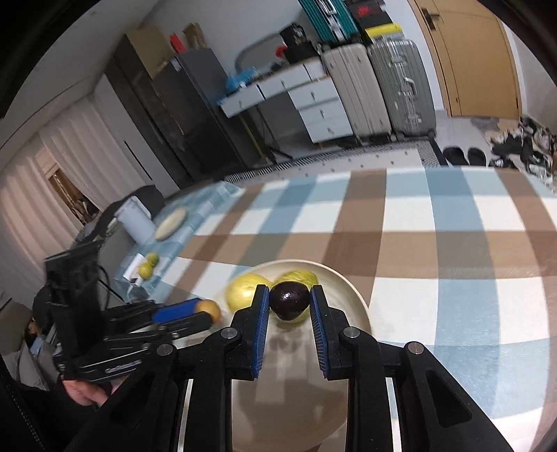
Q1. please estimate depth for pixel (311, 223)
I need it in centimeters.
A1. 30.5 centimetres.

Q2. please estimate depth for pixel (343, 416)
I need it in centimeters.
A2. 11.6 centimetres.

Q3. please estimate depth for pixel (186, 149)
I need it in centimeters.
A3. 210.8 centimetres.

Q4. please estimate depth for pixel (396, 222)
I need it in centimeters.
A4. 23.7 centimetres.

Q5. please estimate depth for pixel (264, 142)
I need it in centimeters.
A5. 208.3 centimetres.

